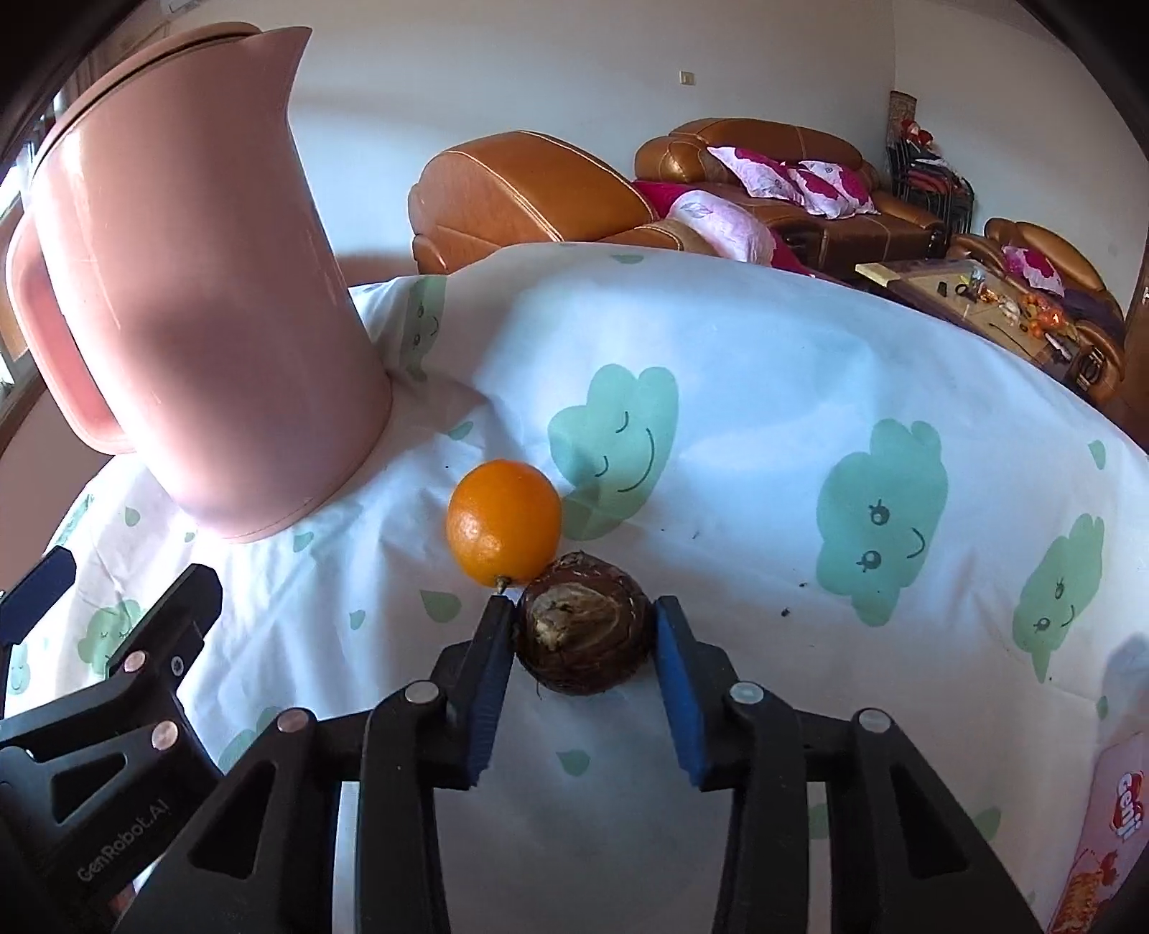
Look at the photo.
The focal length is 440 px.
1. Judging by the image, how wide do you think the dark brown round fruit at (x=584, y=636) is? Answer in m. A rough figure will do.
0.04 m
2. Grasp planning: width of the orange at (x=504, y=510)? Answer in m. A rough figure will do.
0.04 m
3. How far is the pink jug at (x=229, y=368) from the orange at (x=504, y=510)? Answer in m. A rough figure will do.
0.12 m
4. Find the depth of the orange at (x=504, y=510). Answer in m. A rough figure will do.
0.12 m
